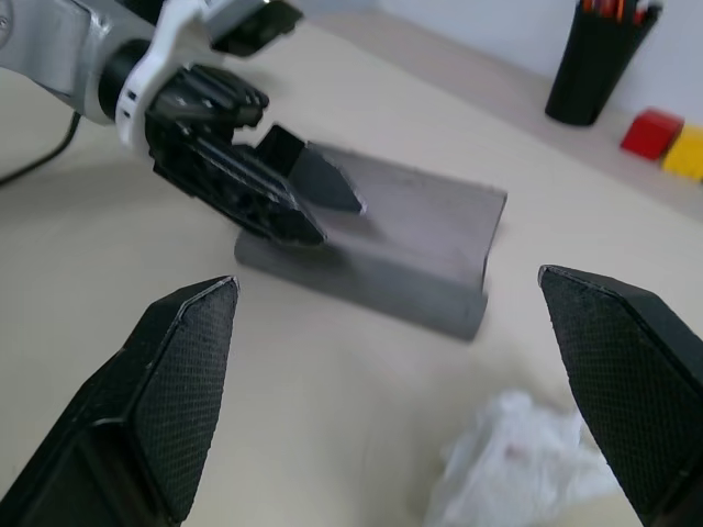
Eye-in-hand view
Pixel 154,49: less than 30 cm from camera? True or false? True
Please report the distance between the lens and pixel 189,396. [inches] 2.8 in.
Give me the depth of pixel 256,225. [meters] Looks like 0.216 m.
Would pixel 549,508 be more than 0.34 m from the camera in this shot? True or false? False
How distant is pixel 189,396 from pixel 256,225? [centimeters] Just about 15.2 cm.
